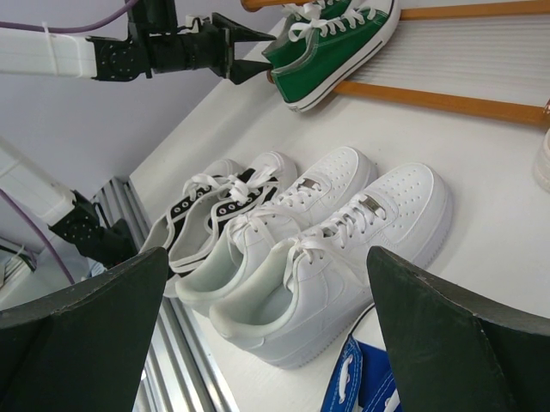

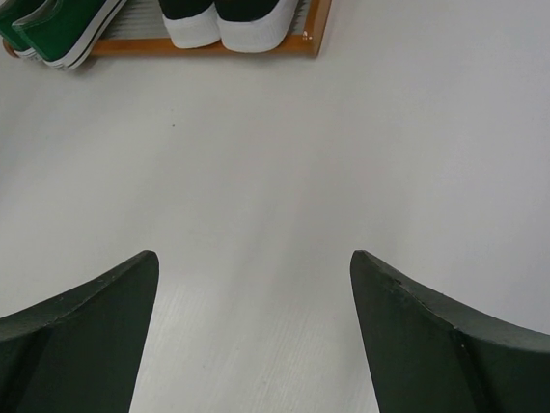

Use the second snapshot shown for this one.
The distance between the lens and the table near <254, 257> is 375 mm.
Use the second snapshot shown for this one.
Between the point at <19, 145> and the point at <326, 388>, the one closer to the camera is the point at <326, 388>.
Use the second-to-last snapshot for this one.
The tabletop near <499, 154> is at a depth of 370 mm.
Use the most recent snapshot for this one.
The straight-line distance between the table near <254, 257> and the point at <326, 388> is 134 mm.
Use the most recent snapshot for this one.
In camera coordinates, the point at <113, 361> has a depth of 100 mm.
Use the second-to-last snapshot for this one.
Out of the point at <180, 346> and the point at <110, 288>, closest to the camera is the point at <110, 288>.
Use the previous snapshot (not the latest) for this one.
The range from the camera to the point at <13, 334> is 60 mm.
